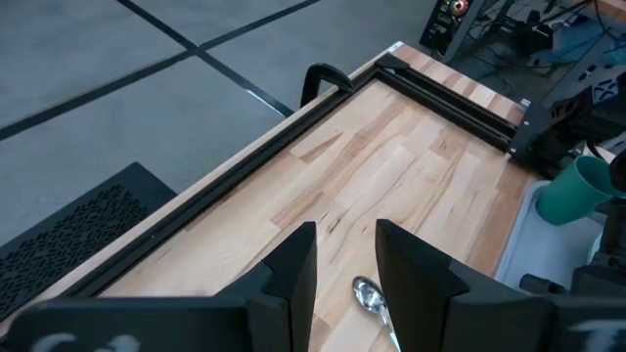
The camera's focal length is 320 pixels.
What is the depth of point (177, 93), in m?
1.81
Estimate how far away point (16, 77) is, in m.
1.68
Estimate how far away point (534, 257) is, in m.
0.47
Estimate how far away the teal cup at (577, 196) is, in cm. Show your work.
True size ≈ 7.5 cm
Opposite edges: (563, 169), (587, 214)
Size in the image = √((587 - 563)² + (214 - 169)²) = 51 px
Depth = focal length × true size / size in the image = 320 × 7.5 / 51 = 47.1 cm
